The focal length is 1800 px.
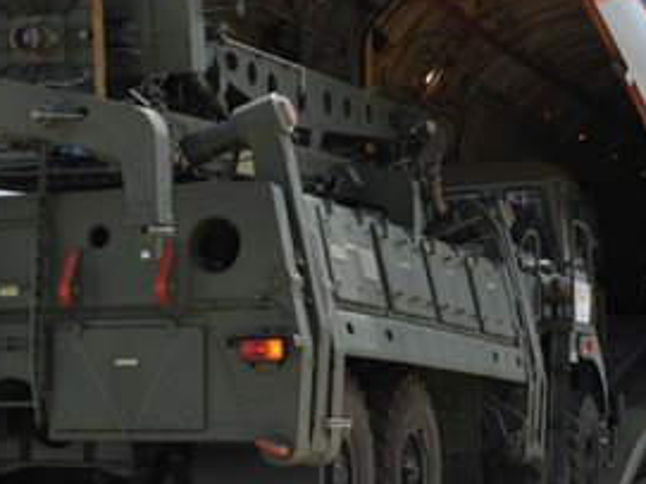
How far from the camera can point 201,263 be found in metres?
8.06

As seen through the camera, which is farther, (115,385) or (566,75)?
(566,75)

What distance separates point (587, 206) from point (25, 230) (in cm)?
646

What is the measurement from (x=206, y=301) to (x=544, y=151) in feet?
27.3

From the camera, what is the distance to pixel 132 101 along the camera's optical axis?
8.66 m

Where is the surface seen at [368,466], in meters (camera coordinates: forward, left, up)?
(8.79, -0.22, -1.09)

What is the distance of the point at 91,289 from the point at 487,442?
362 cm

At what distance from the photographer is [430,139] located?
36.3 feet

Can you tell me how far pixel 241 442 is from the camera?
7.97 meters

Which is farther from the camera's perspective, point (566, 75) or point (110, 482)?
point (566, 75)

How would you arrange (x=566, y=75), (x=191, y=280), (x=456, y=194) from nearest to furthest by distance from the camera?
(x=191, y=280), (x=456, y=194), (x=566, y=75)

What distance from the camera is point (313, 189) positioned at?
9.44 metres

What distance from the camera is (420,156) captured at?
35.8 feet

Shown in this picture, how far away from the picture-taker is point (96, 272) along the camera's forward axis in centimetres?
830

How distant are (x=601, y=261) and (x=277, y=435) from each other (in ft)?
25.4

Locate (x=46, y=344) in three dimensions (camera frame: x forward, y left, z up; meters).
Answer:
(8.29, 1.28, -0.48)

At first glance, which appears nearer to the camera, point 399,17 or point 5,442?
point 5,442

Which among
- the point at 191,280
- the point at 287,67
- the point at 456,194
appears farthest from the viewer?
the point at 456,194

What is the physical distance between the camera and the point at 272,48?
11629mm

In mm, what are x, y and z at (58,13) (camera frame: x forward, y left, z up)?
(8630, 1281, 1110)

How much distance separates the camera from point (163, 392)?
8025mm

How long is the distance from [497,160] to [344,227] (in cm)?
647

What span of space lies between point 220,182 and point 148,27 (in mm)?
993
